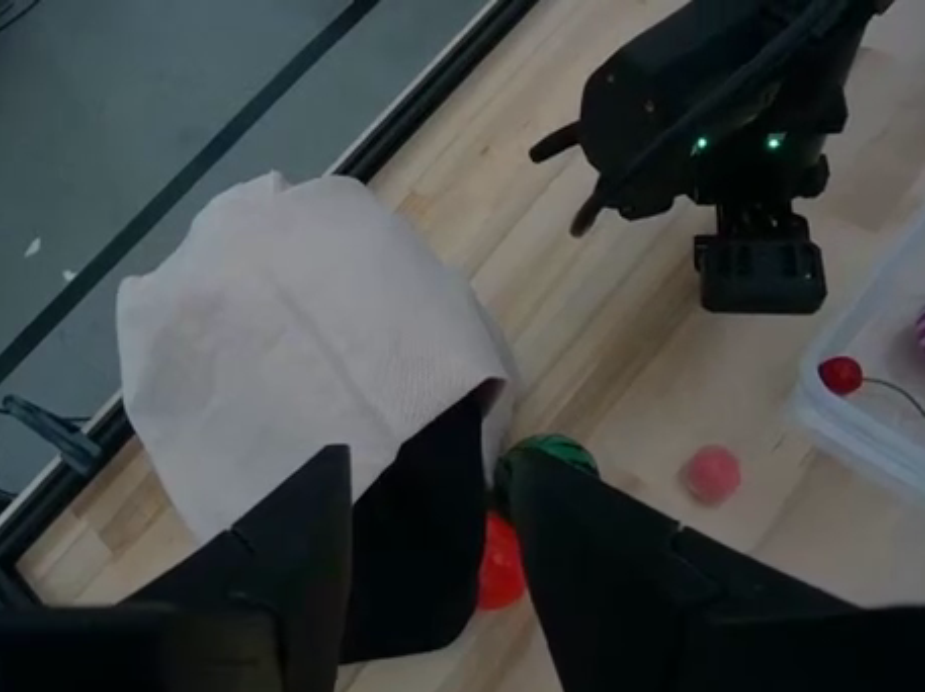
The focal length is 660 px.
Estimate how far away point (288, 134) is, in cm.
170.0
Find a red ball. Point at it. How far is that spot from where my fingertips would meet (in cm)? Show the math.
Where the fingertips would meet: pixel (435, 485), depth ≈ 11.0 cm
Red ball: pixel (715, 476), depth ≈ 39.4 cm
Forward = object depth - fingertip depth = 39.4 - 11.0 = 28.4 cm
Right of the fingertips ≈ 19.6 cm
Down from the fingertips ≈ 4.5 cm
Straight-line distance = √(forward² + right² + down²) = √(28.4² + 19.6² + 4.5²) = 34.8 cm
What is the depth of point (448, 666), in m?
0.403
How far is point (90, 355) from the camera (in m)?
1.546
